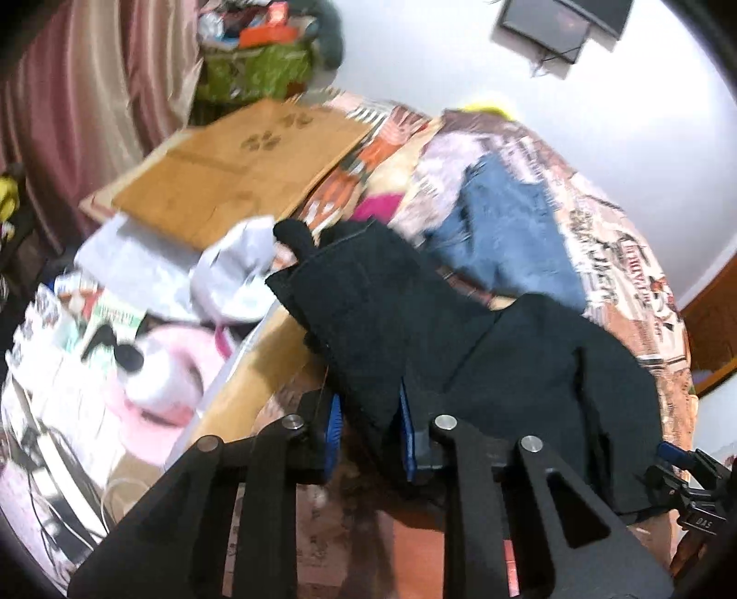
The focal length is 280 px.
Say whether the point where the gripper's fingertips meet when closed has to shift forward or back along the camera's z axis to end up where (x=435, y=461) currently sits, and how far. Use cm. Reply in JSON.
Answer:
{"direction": "back", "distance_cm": 6.4}

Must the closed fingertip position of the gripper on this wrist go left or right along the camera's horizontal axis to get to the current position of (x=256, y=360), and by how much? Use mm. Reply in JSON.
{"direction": "left", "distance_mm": 75}

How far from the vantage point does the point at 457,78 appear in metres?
1.041

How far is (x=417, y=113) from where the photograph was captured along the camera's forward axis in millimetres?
770

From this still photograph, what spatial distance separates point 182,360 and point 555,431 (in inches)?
15.42

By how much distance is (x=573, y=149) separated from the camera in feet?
3.488

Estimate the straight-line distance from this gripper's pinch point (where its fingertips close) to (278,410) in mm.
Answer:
69

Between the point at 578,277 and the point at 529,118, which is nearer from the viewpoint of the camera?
the point at 578,277

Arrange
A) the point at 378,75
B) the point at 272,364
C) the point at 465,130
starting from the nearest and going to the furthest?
the point at 272,364, the point at 465,130, the point at 378,75

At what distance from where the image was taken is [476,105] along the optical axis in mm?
1118

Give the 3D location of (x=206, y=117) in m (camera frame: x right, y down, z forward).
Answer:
(-0.907, -0.990, 1.133)

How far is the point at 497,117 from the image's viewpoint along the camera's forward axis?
60.1 cm

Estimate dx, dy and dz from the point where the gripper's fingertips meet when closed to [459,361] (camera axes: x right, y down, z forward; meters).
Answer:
(0.067, 0.014, 0.071)

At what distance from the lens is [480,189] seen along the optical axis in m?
0.412

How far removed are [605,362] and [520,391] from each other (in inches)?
4.74

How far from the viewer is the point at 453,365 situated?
0.649 feet

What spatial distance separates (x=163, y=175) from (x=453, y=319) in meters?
0.504

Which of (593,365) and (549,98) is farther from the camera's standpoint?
(549,98)

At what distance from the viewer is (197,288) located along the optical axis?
0.900 ft

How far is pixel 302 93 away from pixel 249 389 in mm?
986

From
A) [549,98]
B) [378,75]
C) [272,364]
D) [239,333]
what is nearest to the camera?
[272,364]

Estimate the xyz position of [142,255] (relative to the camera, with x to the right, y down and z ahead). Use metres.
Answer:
(-0.382, -0.069, 0.357)

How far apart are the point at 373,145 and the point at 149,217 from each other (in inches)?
22.90

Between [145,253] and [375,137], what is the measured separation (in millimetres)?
645

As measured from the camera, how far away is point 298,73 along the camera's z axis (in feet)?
3.505

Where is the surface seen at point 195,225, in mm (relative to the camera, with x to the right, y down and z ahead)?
(-237, -96, 321)

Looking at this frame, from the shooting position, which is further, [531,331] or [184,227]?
[184,227]
